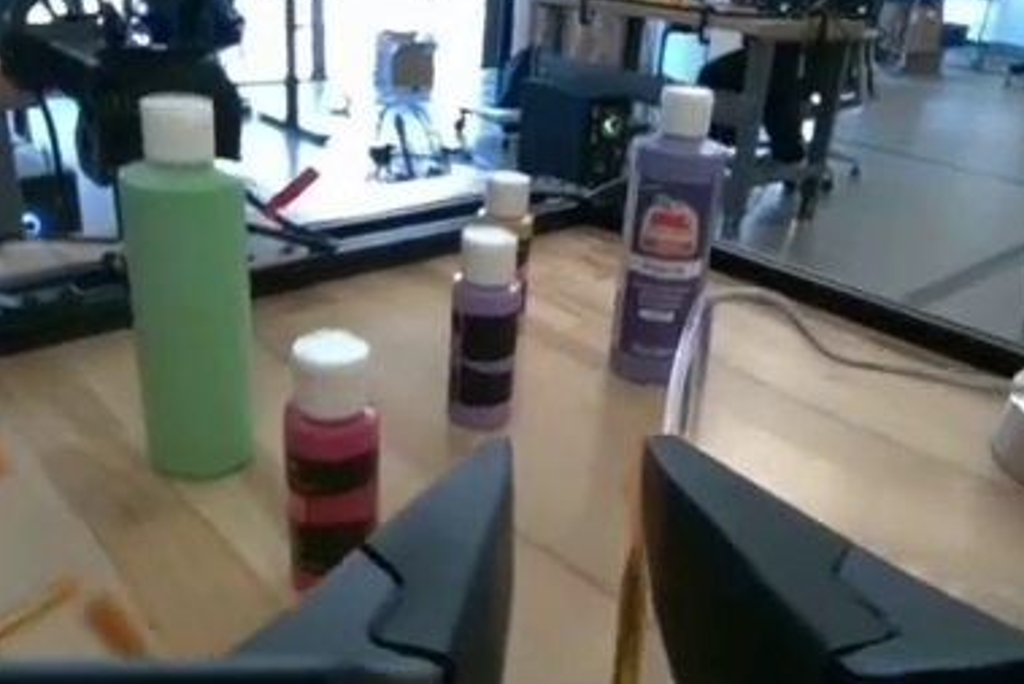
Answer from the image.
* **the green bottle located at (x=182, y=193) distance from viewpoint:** 13.5 in
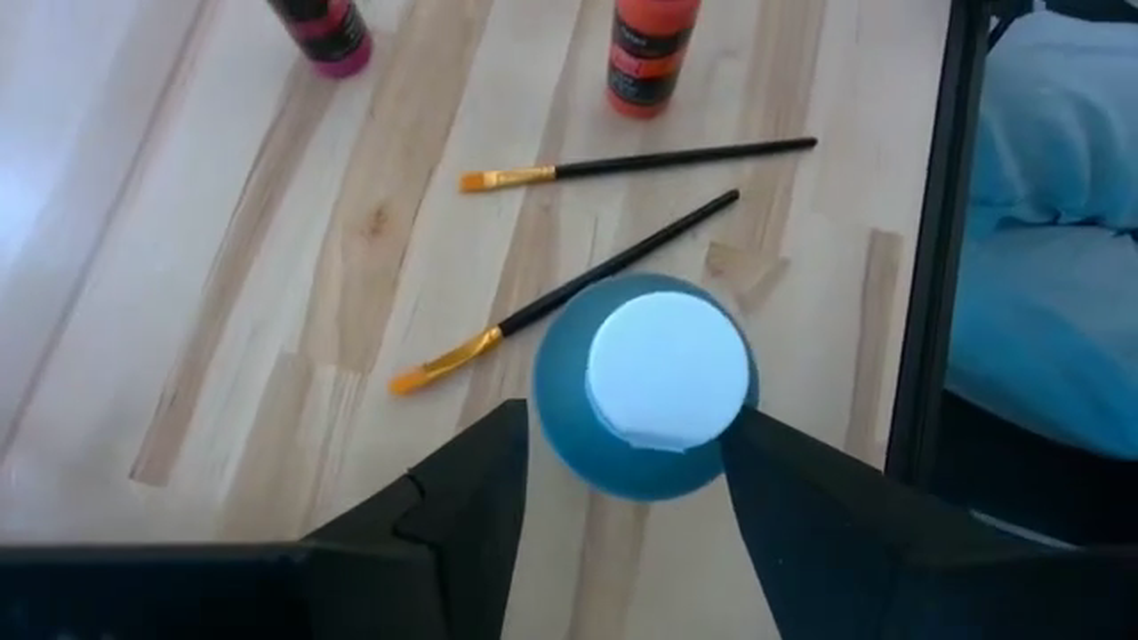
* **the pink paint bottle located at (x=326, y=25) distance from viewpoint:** 9.9 in
